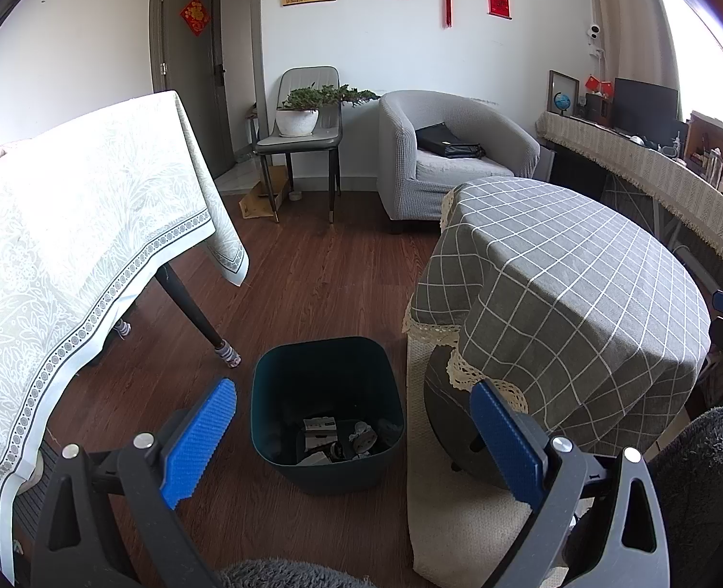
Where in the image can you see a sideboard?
[642,165]

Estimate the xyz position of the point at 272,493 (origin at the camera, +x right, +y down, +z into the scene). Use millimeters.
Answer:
(-191, 436, 517)

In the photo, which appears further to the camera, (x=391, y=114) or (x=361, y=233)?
(x=361, y=233)

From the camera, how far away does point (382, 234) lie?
1.374 m

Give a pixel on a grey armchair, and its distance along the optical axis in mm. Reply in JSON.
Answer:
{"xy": [440, 156], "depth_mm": 1230}

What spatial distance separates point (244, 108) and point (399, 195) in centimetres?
209.5

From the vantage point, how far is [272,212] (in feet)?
5.055

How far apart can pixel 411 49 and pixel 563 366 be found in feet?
5.764

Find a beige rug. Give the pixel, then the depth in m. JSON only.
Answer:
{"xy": [454, 522], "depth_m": 0.459}

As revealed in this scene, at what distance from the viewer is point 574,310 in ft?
0.703

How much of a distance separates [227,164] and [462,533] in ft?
9.897

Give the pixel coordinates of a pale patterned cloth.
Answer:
(65, 228)

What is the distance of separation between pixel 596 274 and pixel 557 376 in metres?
0.130

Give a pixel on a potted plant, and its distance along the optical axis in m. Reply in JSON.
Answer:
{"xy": [305, 117], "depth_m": 1.241}

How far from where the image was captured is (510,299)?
262 mm

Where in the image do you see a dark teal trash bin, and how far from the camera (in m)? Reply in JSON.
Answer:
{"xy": [327, 363], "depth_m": 0.542}

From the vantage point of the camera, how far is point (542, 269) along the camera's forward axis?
0.856 ft

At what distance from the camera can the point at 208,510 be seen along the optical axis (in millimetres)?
461

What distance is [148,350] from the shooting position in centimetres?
80.7

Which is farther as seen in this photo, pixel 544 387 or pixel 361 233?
pixel 361 233

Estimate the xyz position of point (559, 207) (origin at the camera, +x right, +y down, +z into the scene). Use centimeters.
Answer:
(34.1, -14.9, 41.1)

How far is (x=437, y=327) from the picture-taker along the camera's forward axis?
0.432m

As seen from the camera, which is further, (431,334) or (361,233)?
(361,233)
